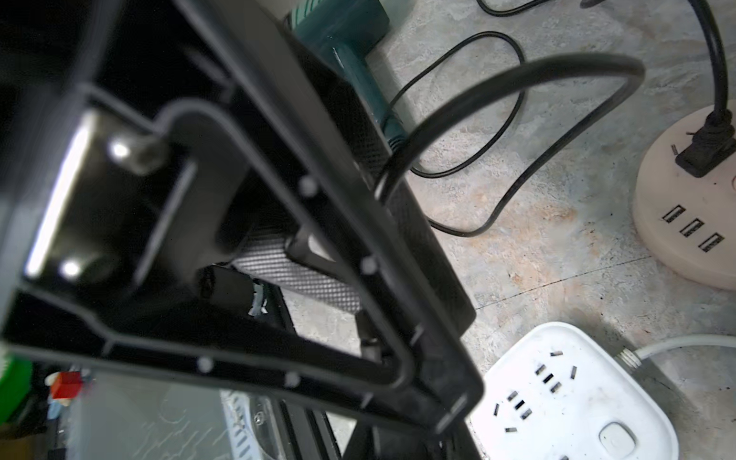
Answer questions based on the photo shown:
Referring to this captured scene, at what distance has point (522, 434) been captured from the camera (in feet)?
0.62

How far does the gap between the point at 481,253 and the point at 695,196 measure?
14.5 cm

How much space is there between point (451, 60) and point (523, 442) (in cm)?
35.3

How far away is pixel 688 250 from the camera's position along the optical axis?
0.17 m

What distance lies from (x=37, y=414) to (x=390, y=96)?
854 millimetres

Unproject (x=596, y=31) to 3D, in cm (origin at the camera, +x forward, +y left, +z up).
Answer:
(27.9, -20.8, 16.8)

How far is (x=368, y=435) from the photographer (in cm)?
8.0

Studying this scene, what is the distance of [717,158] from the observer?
17.2cm

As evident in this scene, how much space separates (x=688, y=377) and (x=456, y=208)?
7.89 inches

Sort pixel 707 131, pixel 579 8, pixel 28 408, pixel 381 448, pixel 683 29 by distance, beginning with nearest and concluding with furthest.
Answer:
pixel 381 448, pixel 707 131, pixel 683 29, pixel 579 8, pixel 28 408

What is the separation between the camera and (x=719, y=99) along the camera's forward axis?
147 millimetres

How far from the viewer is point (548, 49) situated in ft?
0.99

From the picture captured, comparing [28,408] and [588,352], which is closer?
[588,352]

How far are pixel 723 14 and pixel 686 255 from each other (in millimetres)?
195

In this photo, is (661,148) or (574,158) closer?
(661,148)

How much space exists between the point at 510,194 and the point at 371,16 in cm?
28.8

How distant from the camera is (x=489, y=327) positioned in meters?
0.25

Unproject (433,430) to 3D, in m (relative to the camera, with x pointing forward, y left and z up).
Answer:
(0.062, -0.013, -0.038)

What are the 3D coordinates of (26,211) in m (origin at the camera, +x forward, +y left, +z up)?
(0.048, 0.045, 0.002)

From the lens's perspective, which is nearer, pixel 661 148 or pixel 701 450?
pixel 701 450

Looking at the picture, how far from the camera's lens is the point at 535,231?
254 mm

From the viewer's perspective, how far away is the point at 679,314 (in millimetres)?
185

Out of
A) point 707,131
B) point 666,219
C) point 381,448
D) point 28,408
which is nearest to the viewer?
point 381,448
